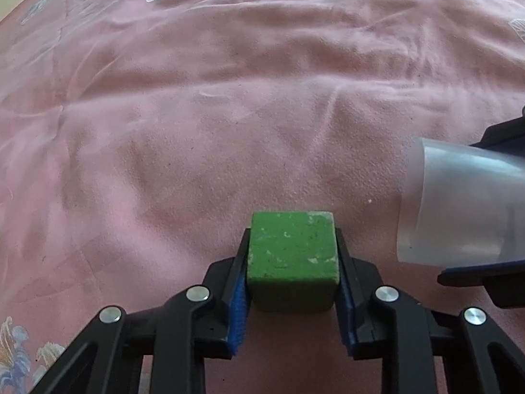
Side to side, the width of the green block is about 29 mm.
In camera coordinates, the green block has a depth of 88 mm.
